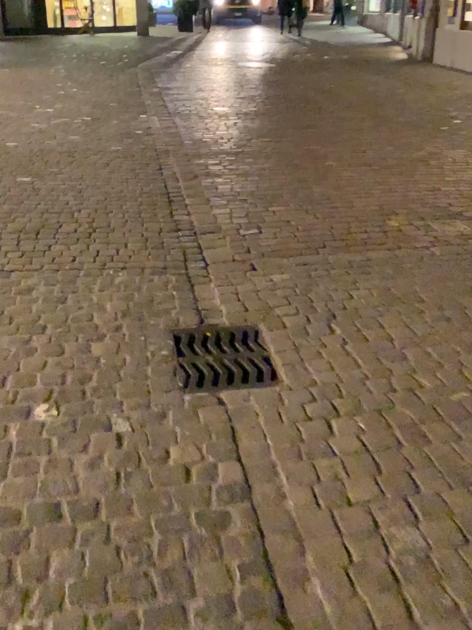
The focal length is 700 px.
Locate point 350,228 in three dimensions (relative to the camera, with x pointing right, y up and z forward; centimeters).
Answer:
(67, 51, 410)

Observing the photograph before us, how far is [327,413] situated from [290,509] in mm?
493

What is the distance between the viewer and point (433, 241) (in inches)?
153

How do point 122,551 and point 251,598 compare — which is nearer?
point 251,598

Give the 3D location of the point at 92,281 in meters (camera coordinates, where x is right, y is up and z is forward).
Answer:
(-0.68, 0.16, 3.35)

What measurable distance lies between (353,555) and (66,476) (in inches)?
32.3

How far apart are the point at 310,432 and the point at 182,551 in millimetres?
637

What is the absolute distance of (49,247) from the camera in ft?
12.3

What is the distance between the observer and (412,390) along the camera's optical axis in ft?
8.05

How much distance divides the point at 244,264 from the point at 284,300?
0.48 metres

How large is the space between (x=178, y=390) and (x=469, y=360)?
1098 millimetres

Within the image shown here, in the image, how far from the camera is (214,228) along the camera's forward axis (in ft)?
13.5

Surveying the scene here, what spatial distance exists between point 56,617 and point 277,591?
496mm

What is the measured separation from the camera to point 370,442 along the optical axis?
7.15ft

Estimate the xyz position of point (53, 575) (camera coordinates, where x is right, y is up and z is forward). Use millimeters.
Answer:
(-426, -605, 1678)

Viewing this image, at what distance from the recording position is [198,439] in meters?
2.20

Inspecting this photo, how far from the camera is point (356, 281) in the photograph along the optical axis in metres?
3.38

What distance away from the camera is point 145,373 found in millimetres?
2569

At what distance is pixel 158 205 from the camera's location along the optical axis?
14.7 feet
